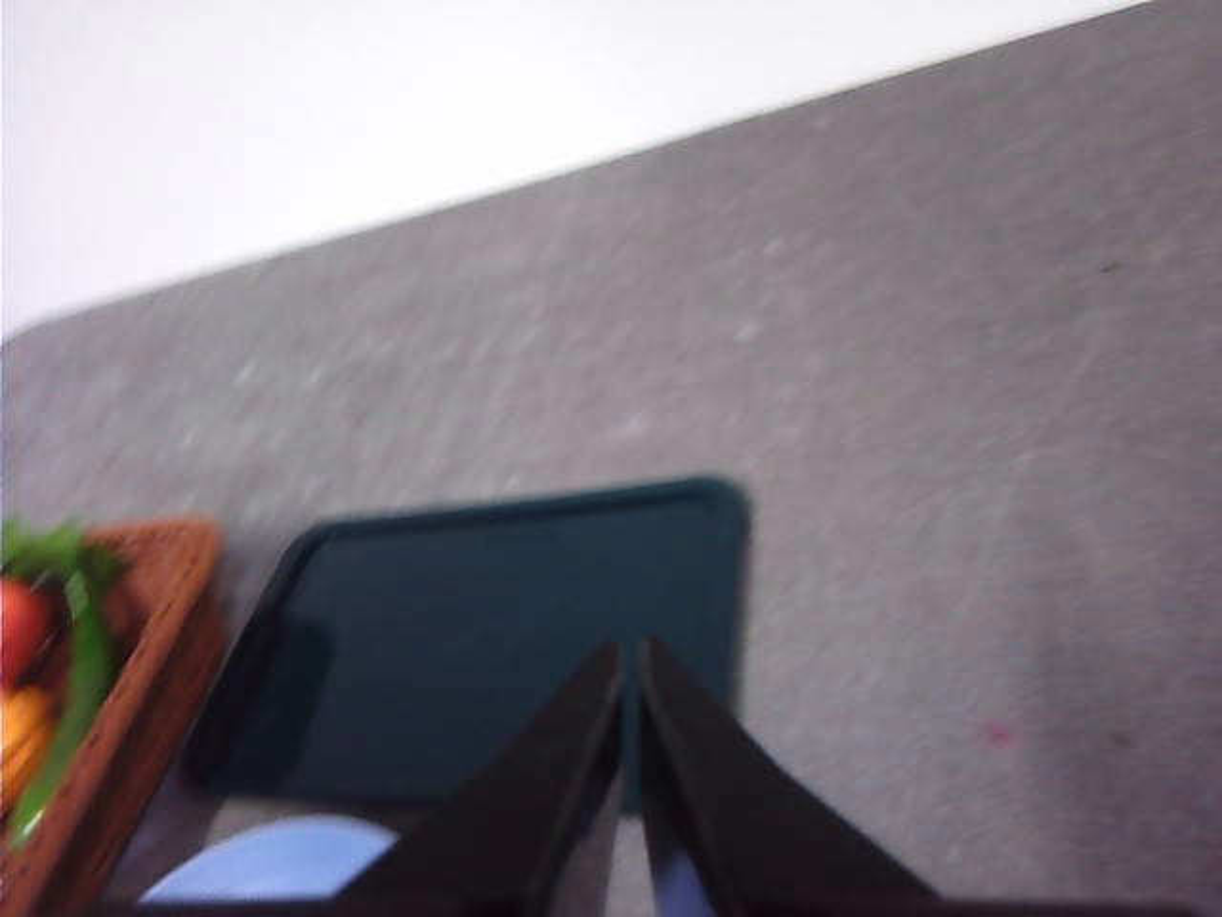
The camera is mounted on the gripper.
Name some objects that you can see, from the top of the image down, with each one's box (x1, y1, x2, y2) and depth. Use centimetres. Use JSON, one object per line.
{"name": "brown basket", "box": [0, 518, 227, 917], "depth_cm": 39.8}
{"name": "green chili pepper", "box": [4, 522, 122, 848], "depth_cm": 45.9}
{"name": "red tomato", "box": [0, 577, 53, 688], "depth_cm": 45.9}
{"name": "orange vegetable", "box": [0, 686, 55, 812], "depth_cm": 41.2}
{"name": "light blue plate", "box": [141, 816, 397, 904], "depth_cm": 33.0}

